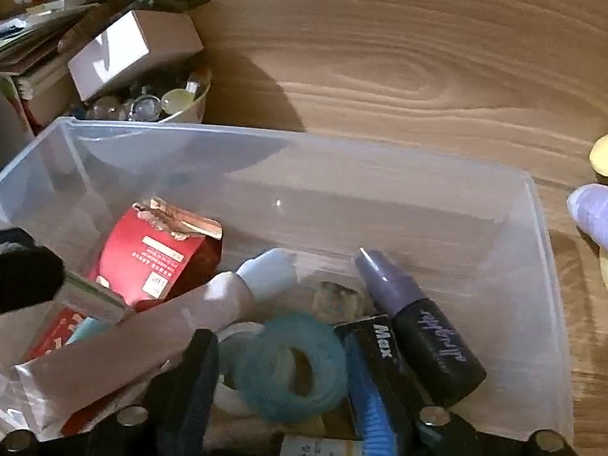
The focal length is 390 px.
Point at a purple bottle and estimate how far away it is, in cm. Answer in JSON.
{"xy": [421, 326], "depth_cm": 15.4}
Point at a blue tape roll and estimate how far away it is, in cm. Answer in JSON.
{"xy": [290, 367], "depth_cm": 13.1}
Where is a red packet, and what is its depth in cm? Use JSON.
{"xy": [154, 259], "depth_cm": 18.8}
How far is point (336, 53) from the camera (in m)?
0.246
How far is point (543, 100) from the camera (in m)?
0.209
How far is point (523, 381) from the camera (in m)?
0.112
